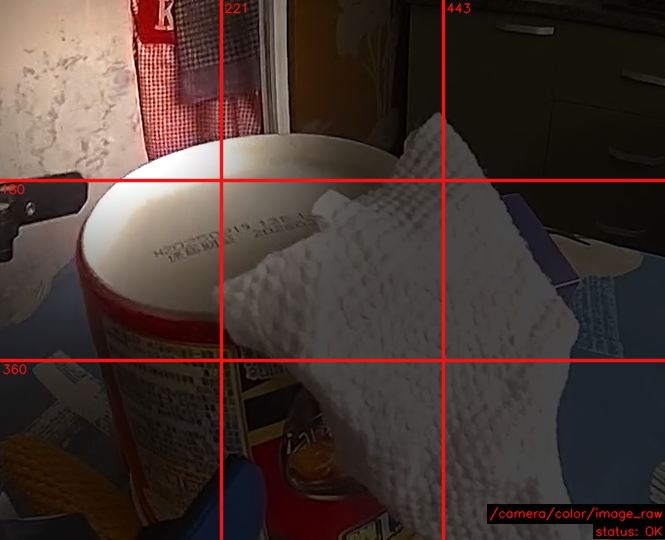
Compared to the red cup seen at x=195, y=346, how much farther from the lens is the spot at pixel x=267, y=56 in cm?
approximately 89.4 centimetres
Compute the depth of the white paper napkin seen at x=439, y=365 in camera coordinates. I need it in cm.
approximately 14.4 centimetres
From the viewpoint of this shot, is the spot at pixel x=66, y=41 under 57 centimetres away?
no
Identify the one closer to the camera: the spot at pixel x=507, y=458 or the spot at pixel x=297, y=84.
the spot at pixel x=507, y=458
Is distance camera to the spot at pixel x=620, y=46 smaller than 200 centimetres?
yes
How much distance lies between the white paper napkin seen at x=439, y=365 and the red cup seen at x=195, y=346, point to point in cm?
approximately 5.9 centimetres
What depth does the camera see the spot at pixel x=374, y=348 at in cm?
approximately 13.2 centimetres
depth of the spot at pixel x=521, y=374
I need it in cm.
approximately 15.7 centimetres
